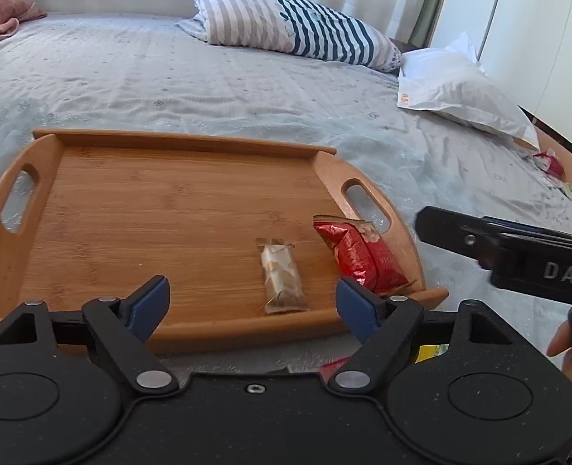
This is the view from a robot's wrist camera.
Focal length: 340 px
(1) distance camera pixel (353,200)
Roughly is fine. Tell me briefly.
Solution: The camera is separated from pixel (353,200) by 15 in.
(2) What is the distance between the camera and pixel (268,283)? Roughly is fine. Tell me briefly.
Solution: The distance between the lens and pixel (268,283) is 10 in.
(3) Quick one: depth of pixel (200,100)? Roughly is fine. Tell me briefly.
Solution: Pixel (200,100) is at a depth of 20 in.
(4) Between pixel (268,283) and pixel (353,200), what's the distance? Roughly is fine. Tell me briefly.
Solution: A straight line from pixel (268,283) to pixel (353,200) would be 7 in long.
(5) Is it pixel (410,47) or pixel (114,4) that's closer to the camera? Tell me briefly.
Solution: Looking at pixel (410,47) and pixel (114,4), the camera sits closer to pixel (114,4).
(6) Say the depth of pixel (180,9). Roughly is fine. Tell me briefly.
Solution: Pixel (180,9) is at a depth of 49 in.
